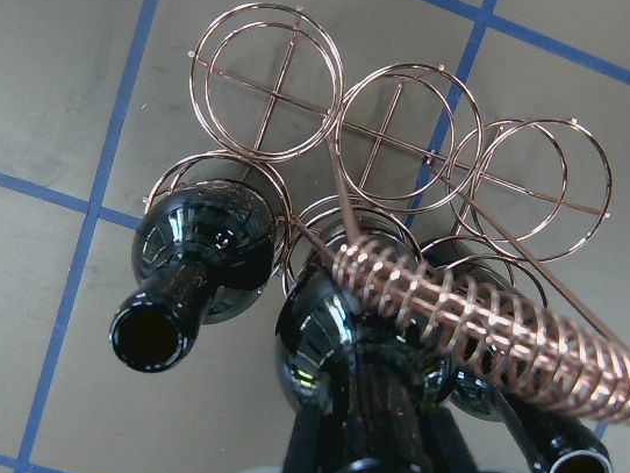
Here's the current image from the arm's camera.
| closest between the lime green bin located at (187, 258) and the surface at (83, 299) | No lime green bin in view |
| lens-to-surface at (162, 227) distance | 26.2 centimeters |
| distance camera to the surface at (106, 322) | 44.8 centimeters |
